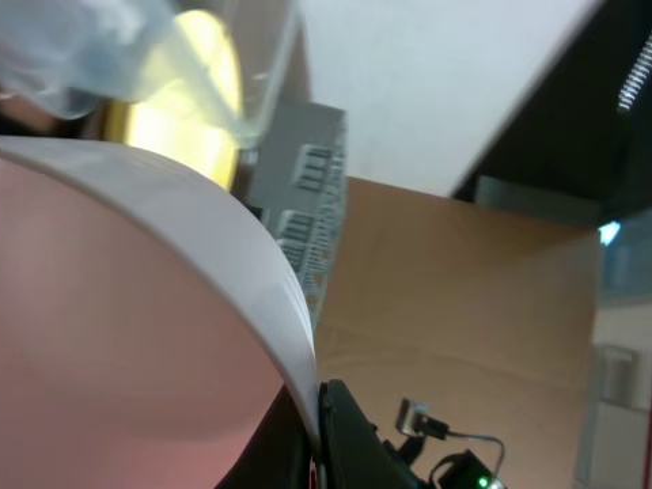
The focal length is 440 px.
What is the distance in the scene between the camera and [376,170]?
113.3cm

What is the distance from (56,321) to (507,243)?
117.3 centimetres

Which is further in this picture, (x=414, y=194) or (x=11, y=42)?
(x=414, y=194)

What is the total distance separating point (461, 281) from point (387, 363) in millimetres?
281

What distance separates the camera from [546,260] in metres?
1.143

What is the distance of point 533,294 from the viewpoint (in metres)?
1.128

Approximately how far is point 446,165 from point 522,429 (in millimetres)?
659

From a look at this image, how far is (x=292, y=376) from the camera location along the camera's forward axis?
0.227ft

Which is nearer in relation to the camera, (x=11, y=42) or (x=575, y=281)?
(x=11, y=42)

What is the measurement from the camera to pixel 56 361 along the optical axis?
0.124 metres

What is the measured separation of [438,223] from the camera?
1.182m

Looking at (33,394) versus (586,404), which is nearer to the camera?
(33,394)

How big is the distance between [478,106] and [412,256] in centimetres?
47.9

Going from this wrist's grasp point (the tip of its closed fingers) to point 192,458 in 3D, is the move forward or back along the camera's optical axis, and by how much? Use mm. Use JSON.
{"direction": "forward", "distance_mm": 33}

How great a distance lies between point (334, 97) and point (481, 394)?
2.573ft

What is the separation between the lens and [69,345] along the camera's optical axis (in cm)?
12.4

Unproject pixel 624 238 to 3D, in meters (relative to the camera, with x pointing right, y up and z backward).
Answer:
(1.298, 0.027, -1.960)

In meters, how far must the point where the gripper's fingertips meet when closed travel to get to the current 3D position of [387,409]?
1.079

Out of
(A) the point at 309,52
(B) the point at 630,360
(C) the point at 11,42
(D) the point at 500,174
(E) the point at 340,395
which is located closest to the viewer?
(E) the point at 340,395

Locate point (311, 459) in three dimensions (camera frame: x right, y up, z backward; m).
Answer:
(-0.002, -0.033, -0.068)

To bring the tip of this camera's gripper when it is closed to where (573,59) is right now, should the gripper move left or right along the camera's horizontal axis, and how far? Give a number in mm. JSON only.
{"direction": "right", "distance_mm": 368}

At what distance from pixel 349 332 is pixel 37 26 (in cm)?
102.4

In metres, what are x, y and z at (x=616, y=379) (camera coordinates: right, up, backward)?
(1.414, -0.661, -2.190)

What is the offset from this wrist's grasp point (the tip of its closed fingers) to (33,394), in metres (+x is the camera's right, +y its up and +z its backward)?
(-0.078, -0.009, -0.026)

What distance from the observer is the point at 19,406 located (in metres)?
0.118

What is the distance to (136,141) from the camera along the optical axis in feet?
0.869

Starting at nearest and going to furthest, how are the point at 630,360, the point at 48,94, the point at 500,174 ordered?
the point at 48,94
the point at 500,174
the point at 630,360
